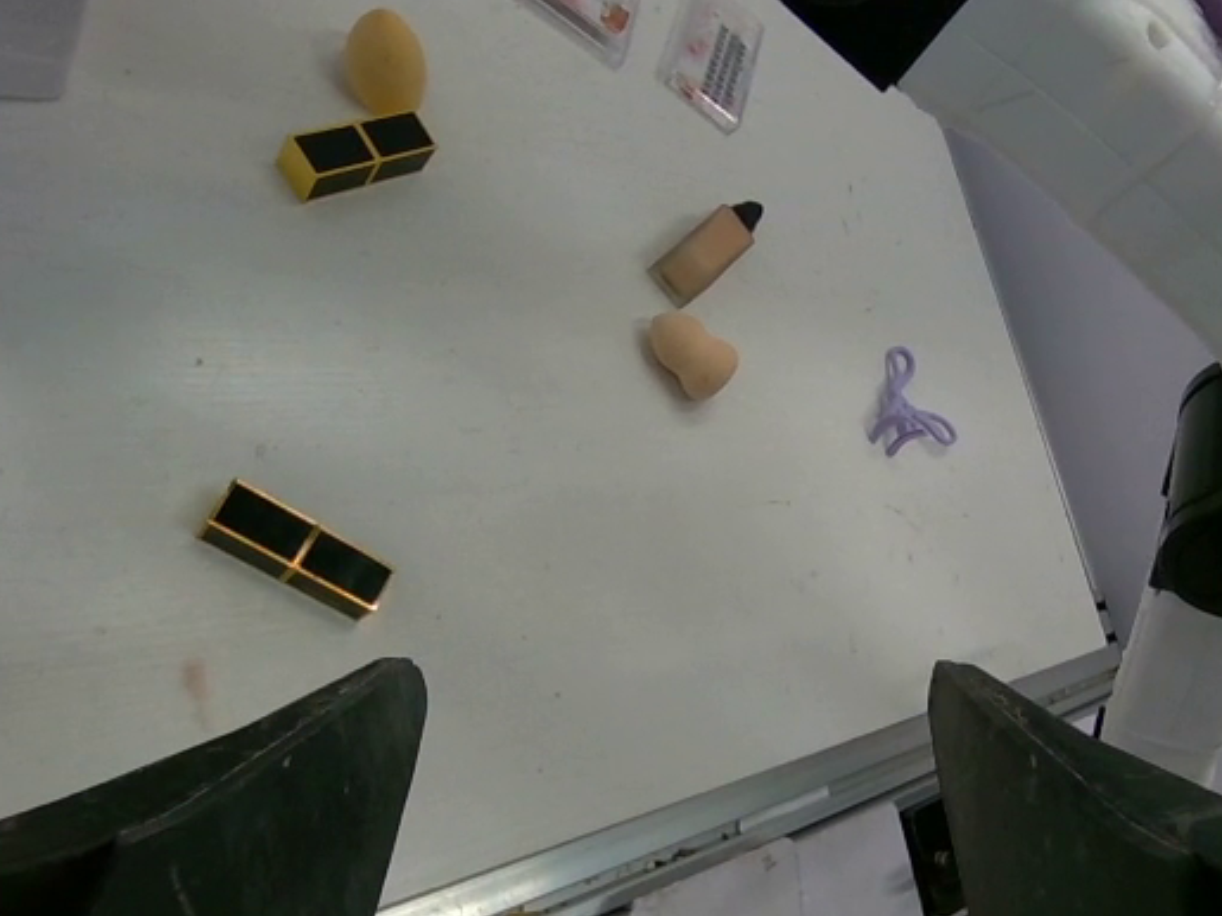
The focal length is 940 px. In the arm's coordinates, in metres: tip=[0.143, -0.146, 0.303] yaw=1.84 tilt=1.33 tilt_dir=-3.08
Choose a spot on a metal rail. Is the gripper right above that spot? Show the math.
Metal rail: at (679, 827)
Going straight down, the gripper lands at: (224, 824)
Offset right in the image ≈ 0.221 m
Offset up in the image ≈ 0.015 m
Image right, in the arm's axes = (cos(yaw), sin(yaw)) = (cos(1.84), sin(1.84)) = (-0.266, 0.964)
Image up, in the arm's axes = (-sin(yaw), cos(yaw)) = (-0.964, -0.266)
Move = offset right × image right + offset up × image up = 0.221 × (-0.266, 0.964) + 0.015 × (-0.964, -0.266) = (-0.073, 0.209) m
New position = tip + move = (0.143, -0.146) + (-0.073, 0.209) = (0.070, 0.063) m
Length of the move = √((-0.073)² + 0.209²) = 0.221 m
Lined up (within 0.02 m)? 0.221 ≥ 0.02, so no
